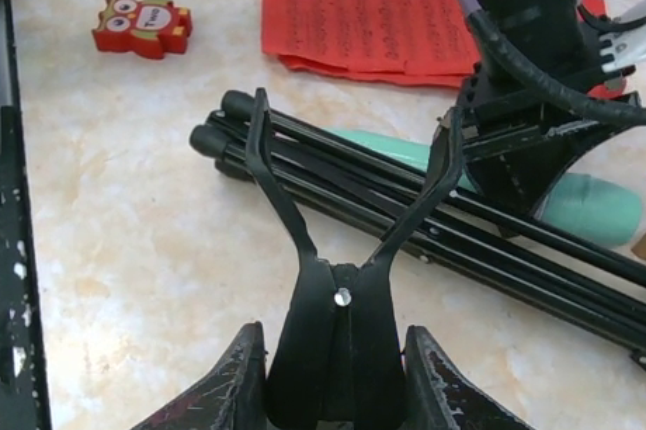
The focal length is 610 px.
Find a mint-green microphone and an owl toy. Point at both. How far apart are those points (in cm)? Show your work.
Mint-green microphone: at (590, 208), depth ≈ 39.2 cm
Owl toy: at (143, 27), depth ≈ 47.6 cm
Offset across the image ≈ 35.3 cm
Depth offset = 47.6 − 39.2 = 8.4 cm
Straight-line distance = √(offset across the image² + depth offset²) = √(35.3² + 8.4²) = 36.3 cm
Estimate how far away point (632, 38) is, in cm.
32.0
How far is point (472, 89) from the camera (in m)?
0.35
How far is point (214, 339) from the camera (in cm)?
36.3
